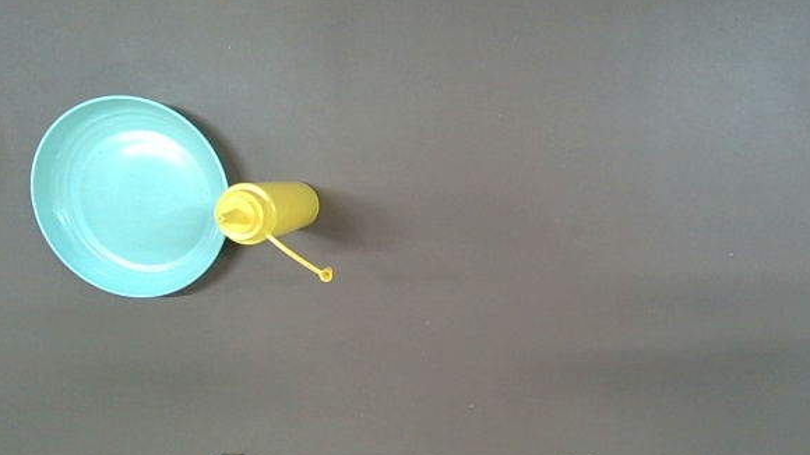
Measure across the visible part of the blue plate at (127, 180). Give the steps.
True span ≈ 19.7 cm
Edges: (120, 294), (135, 98)
Span in pixels = √((135 - 120)² + (294 - 98)²) = 197 px
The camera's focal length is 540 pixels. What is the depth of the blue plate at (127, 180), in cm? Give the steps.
Distance from the camera = focal length × true span / span in pixels = 540 × 19.7 / 197 = 54.0 cm
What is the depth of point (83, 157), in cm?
53.8
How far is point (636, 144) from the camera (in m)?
0.54
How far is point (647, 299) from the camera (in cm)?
56.6
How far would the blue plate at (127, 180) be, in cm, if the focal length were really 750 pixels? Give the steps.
Distance from the camera = focal length × true span / span in pixels = 750 × 19.7 / 197 = 75.0 cm
